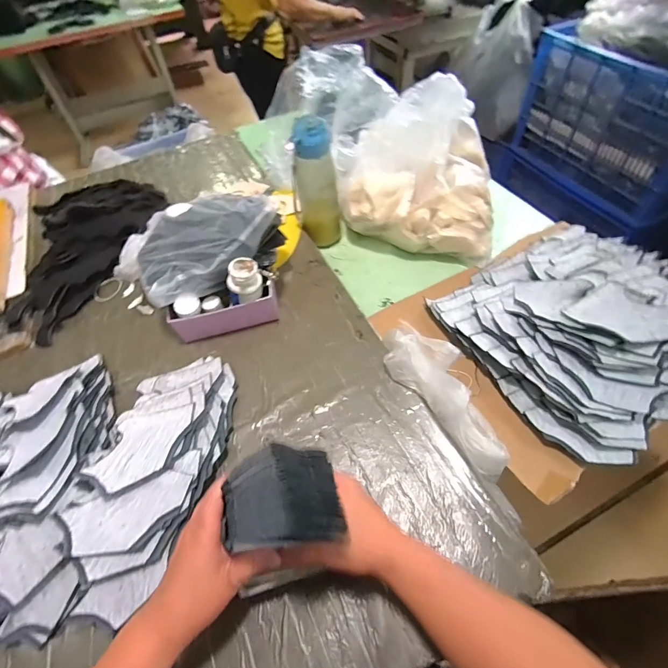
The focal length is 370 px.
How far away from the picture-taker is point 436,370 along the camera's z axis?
48.3 cm

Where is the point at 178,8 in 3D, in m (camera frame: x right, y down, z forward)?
(-0.892, -1.865, 2.128)

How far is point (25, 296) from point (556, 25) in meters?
1.754

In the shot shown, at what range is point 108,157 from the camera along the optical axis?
131.5 cm

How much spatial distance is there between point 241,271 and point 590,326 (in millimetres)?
486

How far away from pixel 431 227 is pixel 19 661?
78.6 centimetres

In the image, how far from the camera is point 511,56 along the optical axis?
137.0 centimetres

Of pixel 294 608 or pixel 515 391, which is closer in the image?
pixel 294 608

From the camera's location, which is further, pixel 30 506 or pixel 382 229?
pixel 382 229

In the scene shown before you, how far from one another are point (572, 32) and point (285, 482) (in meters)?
1.653

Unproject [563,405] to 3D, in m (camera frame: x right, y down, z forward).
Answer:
(0.298, 0.092, 0.482)

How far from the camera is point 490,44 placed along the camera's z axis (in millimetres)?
1384

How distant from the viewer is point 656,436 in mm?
1175

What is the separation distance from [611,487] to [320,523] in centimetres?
119.5

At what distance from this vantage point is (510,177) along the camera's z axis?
1628 mm

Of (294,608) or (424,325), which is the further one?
(424,325)

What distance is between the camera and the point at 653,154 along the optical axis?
3.591ft

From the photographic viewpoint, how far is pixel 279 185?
815 millimetres

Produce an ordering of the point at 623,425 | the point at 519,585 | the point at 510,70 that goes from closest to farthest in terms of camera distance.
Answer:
1. the point at 519,585
2. the point at 623,425
3. the point at 510,70

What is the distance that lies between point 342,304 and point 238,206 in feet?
0.720

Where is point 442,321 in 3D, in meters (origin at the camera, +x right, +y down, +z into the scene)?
(0.175, -0.019, 0.597)

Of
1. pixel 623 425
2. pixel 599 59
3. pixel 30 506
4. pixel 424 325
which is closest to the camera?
pixel 30 506

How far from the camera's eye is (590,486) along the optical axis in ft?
3.817
